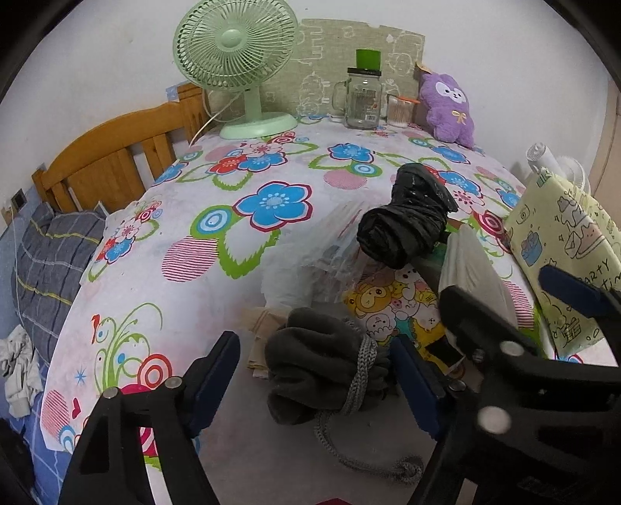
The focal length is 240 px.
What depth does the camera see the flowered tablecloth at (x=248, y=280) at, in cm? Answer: 17.5 centimetres
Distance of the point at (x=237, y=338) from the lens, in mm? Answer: 105 millimetres
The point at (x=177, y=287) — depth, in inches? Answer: 6.7 inches
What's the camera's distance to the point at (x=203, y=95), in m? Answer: 0.428 metres
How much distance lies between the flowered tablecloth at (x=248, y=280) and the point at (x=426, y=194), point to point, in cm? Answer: 14.9 centimetres
